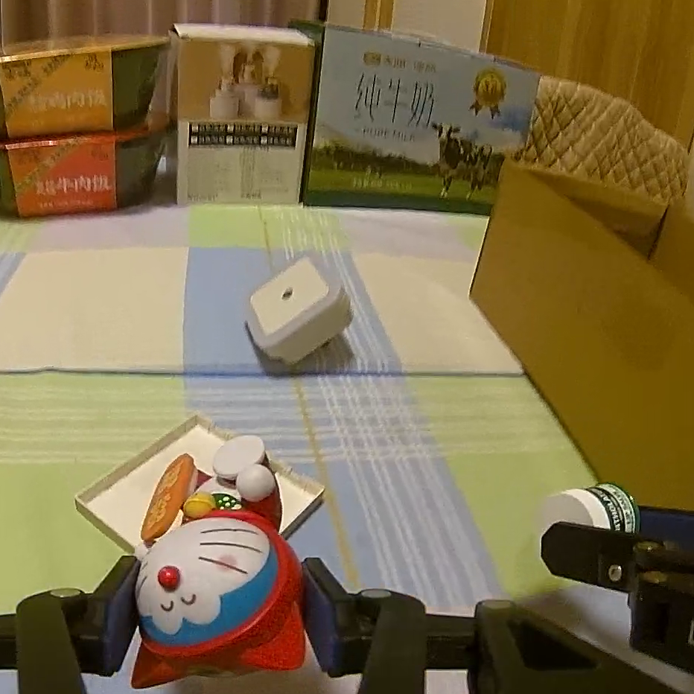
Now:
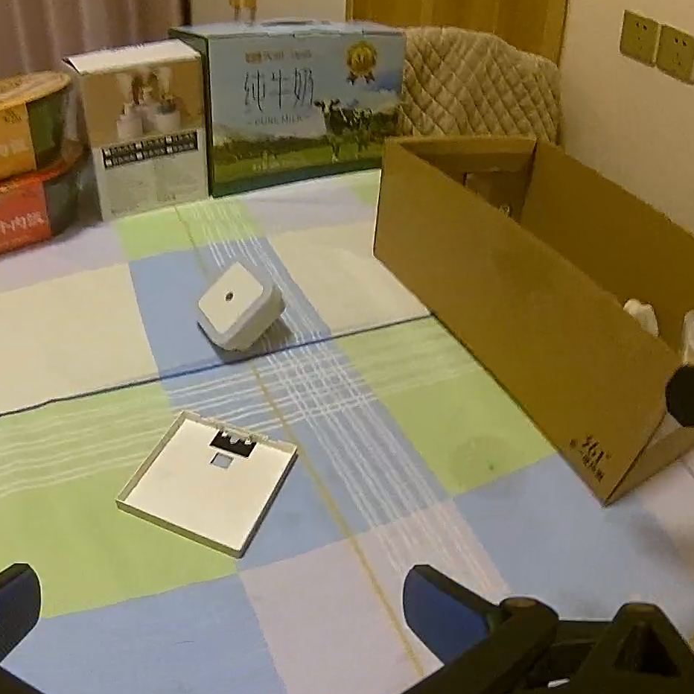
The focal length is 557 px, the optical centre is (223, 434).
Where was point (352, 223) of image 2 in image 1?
[450, 261]
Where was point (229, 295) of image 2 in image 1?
[288, 293]
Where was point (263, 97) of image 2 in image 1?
[376, 106]
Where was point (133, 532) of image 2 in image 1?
[84, 544]
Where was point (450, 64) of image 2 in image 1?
[581, 123]
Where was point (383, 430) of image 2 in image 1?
[439, 494]
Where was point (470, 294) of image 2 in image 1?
[575, 352]
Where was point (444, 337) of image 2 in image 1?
[534, 402]
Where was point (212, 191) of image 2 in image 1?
[303, 198]
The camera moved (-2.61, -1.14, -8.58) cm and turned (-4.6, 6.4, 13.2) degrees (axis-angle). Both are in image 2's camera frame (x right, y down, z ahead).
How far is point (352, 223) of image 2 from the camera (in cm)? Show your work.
Match in image 1: (450, 261)
Lens distortion: too large to triangulate
Depth ≈ 57.2 cm
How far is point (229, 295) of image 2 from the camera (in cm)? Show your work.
Match in image 1: (288, 293)
Lens distortion: small
With the camera's turn undone = (288, 293) rotated by (4.6, -6.4, -13.2) degrees = (187, 241)
Shift in y = 241 - 295 = -54 px
Pixels from centre = 241 - 434 = -193 px
Depth = (focal length × move down - pixels from centre × move ahead) / shift = (557 × (-1.14) - (-193) × (-8.58)) / (-54) = (-634.98 - 1655.94) / (-54) = -2290.92 / (-54) = 42.4 cm
